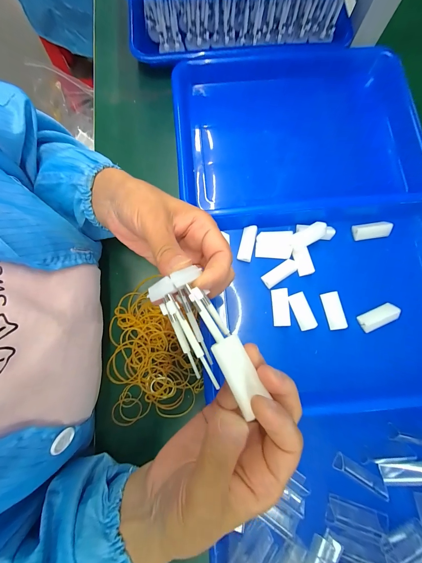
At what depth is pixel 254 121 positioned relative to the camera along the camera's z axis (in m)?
0.396

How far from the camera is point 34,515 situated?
213 mm

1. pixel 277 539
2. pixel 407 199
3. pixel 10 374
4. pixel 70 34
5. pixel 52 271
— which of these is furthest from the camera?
pixel 70 34

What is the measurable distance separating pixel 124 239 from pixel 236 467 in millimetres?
193

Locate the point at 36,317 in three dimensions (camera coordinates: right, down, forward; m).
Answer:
(-0.137, 0.028, 0.184)

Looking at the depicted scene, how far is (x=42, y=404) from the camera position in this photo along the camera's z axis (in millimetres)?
177

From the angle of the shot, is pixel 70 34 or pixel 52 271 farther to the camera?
pixel 70 34

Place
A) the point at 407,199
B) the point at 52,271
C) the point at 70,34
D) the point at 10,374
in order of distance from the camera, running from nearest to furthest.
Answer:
1. the point at 10,374
2. the point at 52,271
3. the point at 407,199
4. the point at 70,34

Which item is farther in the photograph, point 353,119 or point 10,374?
point 353,119

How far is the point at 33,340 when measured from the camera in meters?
0.181

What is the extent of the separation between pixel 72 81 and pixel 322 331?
1027mm

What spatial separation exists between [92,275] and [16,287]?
2.67 inches

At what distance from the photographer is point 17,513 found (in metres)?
0.205

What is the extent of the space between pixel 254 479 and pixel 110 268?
26.9cm

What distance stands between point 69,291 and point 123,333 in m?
0.103

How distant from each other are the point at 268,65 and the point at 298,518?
58.8 centimetres

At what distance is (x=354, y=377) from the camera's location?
271 mm

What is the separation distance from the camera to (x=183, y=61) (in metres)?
0.340

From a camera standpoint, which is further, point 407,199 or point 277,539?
point 407,199

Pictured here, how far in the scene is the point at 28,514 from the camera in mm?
210

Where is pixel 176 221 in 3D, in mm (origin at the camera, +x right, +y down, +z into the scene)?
(-28, -47, 187)

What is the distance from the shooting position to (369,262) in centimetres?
31.5

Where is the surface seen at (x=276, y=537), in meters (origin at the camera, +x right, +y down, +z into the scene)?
(0.068, 0.265, 0.244)
